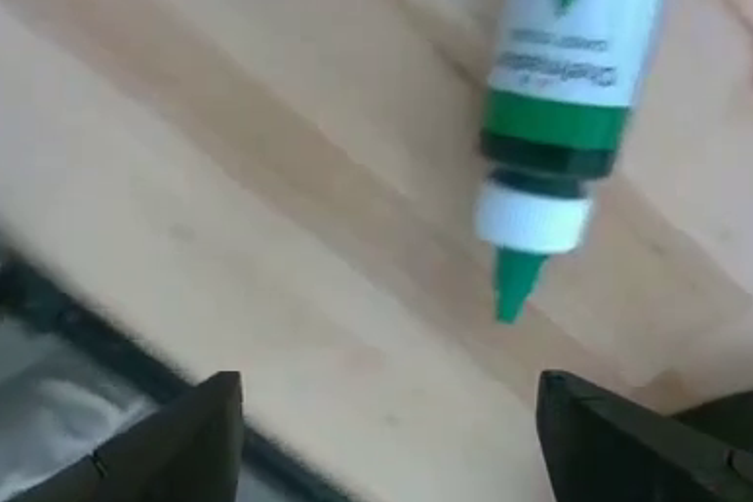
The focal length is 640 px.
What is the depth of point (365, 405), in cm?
21.6
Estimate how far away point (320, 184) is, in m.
0.19
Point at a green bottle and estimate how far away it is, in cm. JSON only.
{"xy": [560, 84], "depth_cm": 13.5}
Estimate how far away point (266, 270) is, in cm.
20.2
